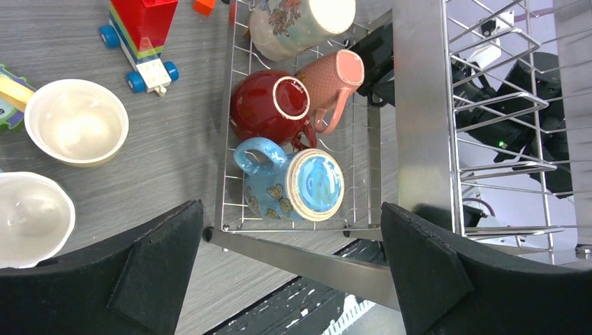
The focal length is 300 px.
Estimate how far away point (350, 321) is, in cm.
54.8
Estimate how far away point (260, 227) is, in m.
0.479
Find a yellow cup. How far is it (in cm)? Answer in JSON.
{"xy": [77, 121], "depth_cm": 35.7}
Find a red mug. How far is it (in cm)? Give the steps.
Position in the image: (270, 99)
Edge pixels: (230, 109), (308, 109)
Apparent size = 308 - 230 = 78 px
True size ≈ 10.4 cm
Distance from the camera = focal length * true size / apparent size = 300 * 10.4 / 78 = 40.0 cm
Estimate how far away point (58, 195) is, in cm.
27.2
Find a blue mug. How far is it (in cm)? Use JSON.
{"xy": [292, 192], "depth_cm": 32.8}
